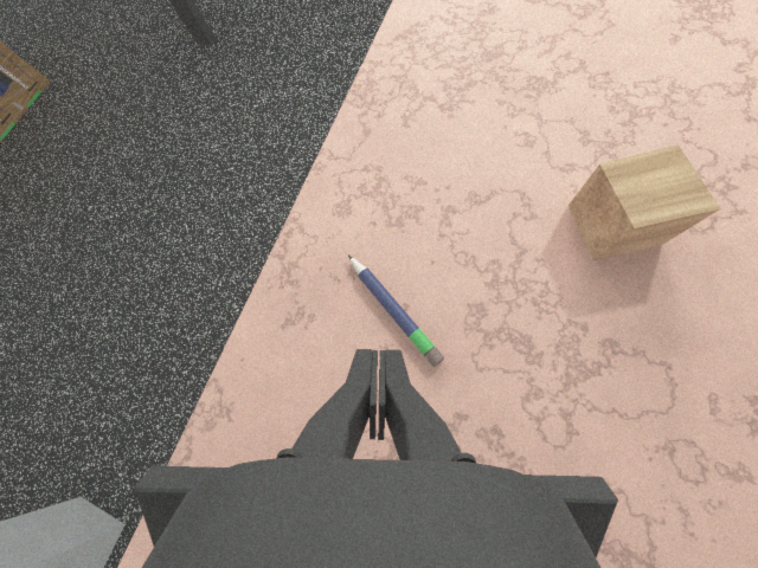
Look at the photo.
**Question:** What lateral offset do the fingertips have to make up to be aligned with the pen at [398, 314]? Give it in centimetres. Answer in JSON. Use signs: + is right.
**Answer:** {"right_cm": 1.2}

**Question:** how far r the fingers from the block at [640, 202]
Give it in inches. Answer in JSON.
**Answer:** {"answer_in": 6.2}

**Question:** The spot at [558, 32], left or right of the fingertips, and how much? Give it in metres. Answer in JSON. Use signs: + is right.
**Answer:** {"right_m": 0.146}

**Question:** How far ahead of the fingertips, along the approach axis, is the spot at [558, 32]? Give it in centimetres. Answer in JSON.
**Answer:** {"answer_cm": 20.8}

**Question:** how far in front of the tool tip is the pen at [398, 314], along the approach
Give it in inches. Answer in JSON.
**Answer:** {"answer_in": 2.8}

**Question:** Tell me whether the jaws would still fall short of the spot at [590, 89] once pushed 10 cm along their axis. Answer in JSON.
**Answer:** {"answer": true}

